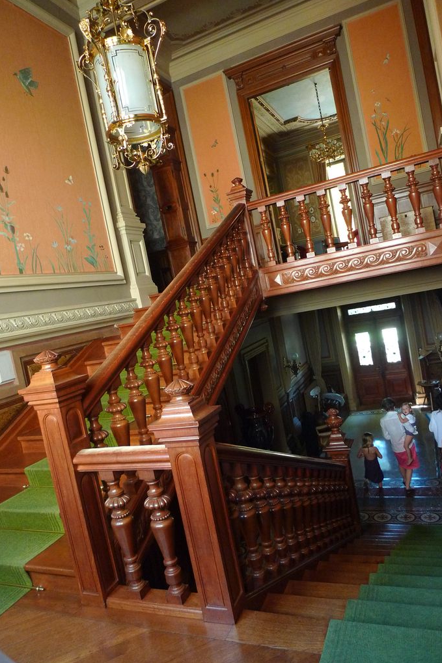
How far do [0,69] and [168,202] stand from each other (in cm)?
295

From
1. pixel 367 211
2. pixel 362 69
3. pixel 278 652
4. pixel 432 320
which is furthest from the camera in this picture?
pixel 432 320

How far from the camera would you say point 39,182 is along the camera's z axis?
419 cm

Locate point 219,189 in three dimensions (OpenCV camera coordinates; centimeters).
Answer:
(-3, -204, 668)

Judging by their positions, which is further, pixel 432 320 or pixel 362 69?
pixel 432 320

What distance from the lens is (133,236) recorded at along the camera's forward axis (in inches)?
212

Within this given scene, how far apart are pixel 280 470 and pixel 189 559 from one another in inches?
30.4

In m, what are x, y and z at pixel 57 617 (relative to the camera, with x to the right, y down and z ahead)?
(-0.64, 1.12, 1.82)

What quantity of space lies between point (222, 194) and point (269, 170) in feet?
17.7

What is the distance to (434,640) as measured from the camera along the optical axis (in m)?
1.31

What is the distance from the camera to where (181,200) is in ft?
22.0

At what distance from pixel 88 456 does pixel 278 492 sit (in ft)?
3.03

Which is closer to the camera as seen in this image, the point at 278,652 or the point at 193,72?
the point at 278,652

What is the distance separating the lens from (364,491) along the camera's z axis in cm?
711

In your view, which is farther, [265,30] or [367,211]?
[265,30]

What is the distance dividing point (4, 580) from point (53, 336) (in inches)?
85.5

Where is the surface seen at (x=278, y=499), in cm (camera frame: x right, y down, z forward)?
(28, 82, 227)

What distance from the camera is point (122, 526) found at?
69.5 inches

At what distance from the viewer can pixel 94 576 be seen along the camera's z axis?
184 centimetres

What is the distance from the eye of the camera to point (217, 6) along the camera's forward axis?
5948mm

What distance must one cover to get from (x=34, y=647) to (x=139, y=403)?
104 cm

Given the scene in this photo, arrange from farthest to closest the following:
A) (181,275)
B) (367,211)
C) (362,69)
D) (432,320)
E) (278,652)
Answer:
(432,320)
(362,69)
(367,211)
(181,275)
(278,652)

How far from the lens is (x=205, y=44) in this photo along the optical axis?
6530 millimetres
